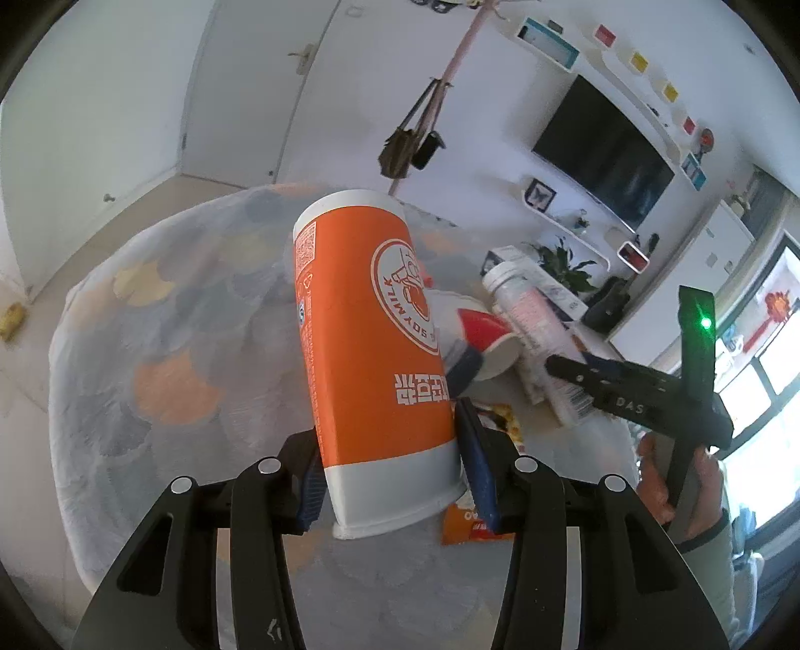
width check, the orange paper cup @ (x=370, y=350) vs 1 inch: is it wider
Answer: Yep
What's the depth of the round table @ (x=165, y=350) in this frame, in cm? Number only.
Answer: 15
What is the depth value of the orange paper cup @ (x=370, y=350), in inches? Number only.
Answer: 4
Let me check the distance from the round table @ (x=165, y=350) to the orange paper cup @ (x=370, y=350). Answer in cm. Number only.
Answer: 15
